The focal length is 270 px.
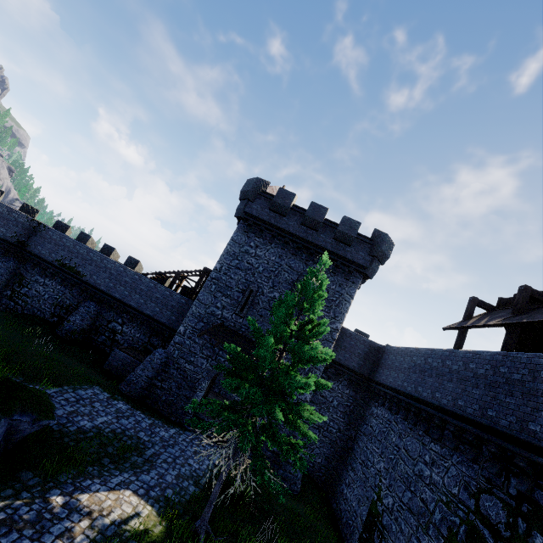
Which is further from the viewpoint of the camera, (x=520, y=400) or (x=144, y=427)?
(x=144, y=427)

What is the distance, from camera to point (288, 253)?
19.6 meters

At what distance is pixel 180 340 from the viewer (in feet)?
59.7

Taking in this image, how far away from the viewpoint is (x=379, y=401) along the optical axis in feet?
58.1

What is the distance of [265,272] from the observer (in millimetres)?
19297

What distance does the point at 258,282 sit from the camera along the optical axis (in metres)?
19.1

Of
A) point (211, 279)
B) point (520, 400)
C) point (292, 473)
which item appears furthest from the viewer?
point (211, 279)

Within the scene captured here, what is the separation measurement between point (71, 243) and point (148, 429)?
1773cm

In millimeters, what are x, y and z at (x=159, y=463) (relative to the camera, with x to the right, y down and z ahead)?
(-4880, 8405, 11875)

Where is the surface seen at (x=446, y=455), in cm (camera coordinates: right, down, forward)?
(676, 709, 1048)

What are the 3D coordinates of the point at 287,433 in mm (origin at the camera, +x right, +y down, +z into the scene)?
(969, 9981, 16766)

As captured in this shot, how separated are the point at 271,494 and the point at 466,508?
8343 millimetres

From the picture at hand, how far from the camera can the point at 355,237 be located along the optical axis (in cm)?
1930

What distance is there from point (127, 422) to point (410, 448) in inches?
542

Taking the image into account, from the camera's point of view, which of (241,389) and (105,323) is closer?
(241,389)

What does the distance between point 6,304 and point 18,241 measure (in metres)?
5.33

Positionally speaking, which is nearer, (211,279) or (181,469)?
(181,469)

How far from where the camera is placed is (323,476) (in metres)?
18.7

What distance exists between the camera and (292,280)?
1912 cm

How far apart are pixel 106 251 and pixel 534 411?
105ft

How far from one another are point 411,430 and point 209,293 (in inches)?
550

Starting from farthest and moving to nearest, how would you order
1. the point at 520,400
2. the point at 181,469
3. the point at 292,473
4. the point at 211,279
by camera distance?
1. the point at 211,279
2. the point at 292,473
3. the point at 181,469
4. the point at 520,400

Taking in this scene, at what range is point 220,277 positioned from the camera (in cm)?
1923
